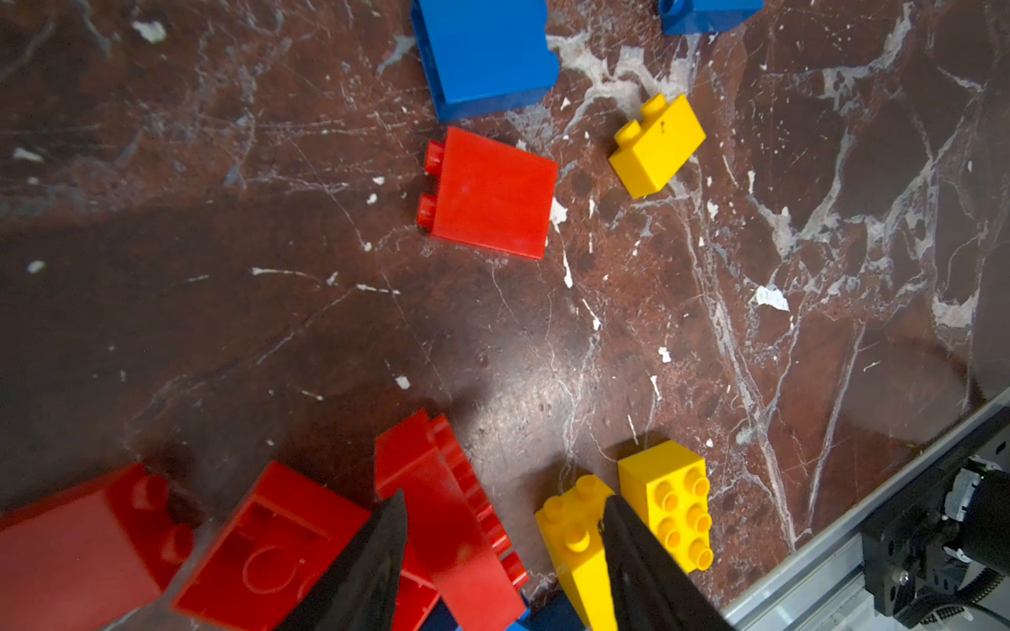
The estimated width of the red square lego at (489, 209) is 0.037 m.
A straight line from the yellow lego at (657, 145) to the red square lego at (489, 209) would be 0.071 m long.
